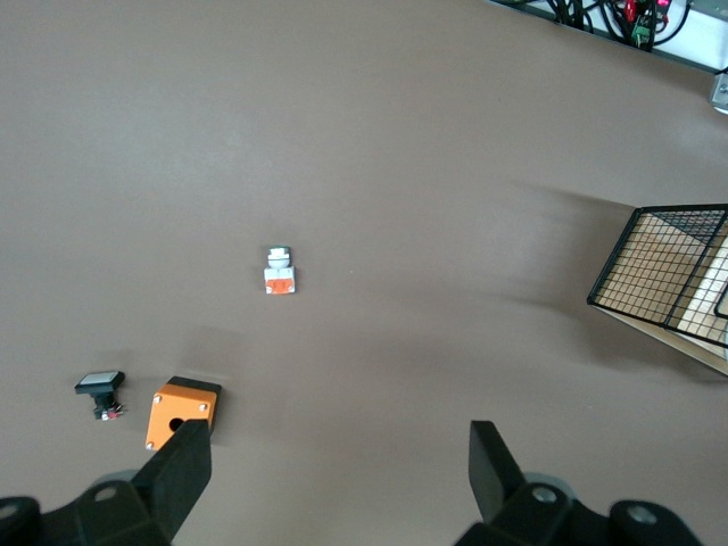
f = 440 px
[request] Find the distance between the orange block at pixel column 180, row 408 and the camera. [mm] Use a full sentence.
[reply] Along the camera's viewing axis, the orange block at pixel column 180, row 408 is 560 mm out.
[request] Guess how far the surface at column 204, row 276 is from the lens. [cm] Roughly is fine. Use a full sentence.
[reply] The depth of the surface at column 204, row 276 is 60 cm.
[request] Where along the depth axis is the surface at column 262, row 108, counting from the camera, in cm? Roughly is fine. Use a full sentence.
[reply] In this image, the depth of the surface at column 262, row 108 is roughly 58 cm.
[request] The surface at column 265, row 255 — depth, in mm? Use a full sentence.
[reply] Seen from the camera, the surface at column 265, row 255 lies at a depth of 605 mm.
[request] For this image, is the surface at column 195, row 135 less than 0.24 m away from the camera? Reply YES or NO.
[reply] NO.
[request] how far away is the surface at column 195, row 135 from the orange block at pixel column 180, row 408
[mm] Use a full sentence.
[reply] distance from the orange block at pixel column 180, row 408 to the surface at column 195, row 135 is roughly 355 mm
